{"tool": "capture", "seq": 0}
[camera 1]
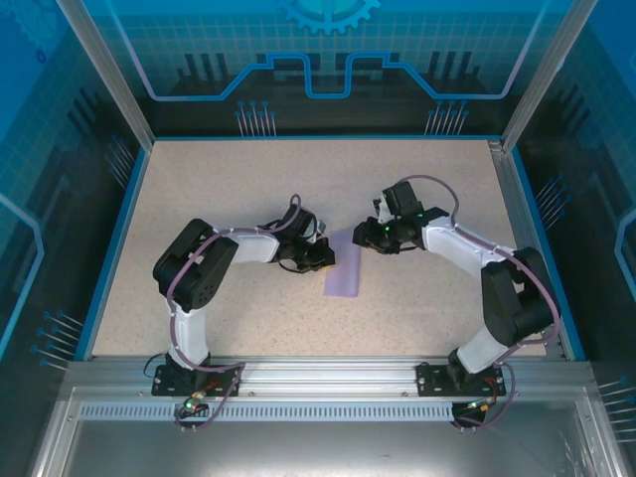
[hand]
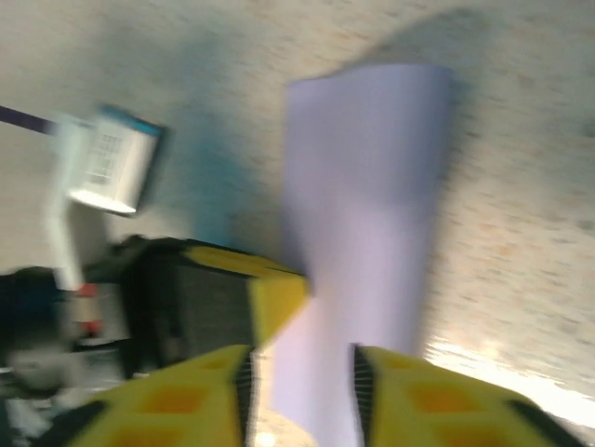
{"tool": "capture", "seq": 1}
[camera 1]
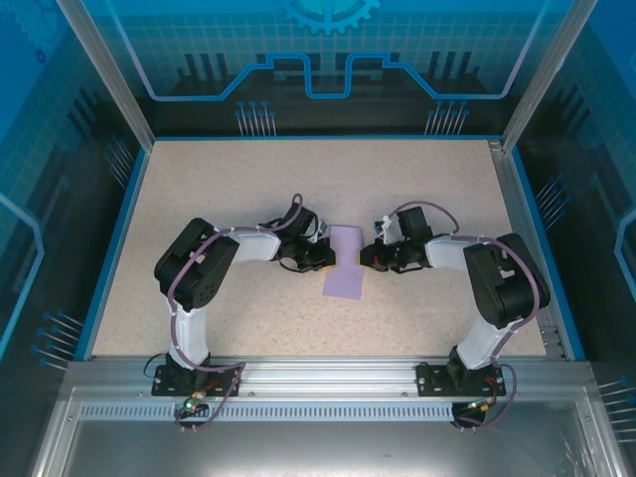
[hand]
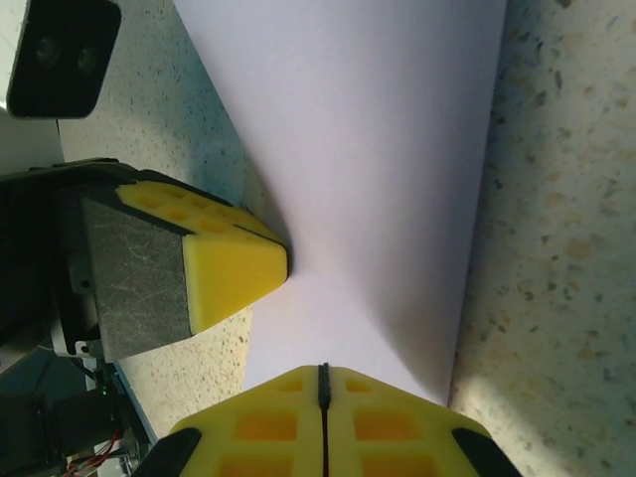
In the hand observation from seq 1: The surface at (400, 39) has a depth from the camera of 9.3 cm.
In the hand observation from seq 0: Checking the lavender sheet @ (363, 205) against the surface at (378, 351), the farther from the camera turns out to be the lavender sheet @ (363, 205).
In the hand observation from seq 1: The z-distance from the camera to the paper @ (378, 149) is 10.6 cm.
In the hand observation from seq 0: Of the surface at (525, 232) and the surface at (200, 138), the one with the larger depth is the surface at (200, 138).
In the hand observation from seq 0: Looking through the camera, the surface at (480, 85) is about 13.3 cm away.
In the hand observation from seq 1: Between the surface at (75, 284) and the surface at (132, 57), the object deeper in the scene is the surface at (132, 57).
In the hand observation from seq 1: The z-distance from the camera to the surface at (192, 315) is 12.6 cm.
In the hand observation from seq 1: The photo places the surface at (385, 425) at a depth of 7.0 cm.
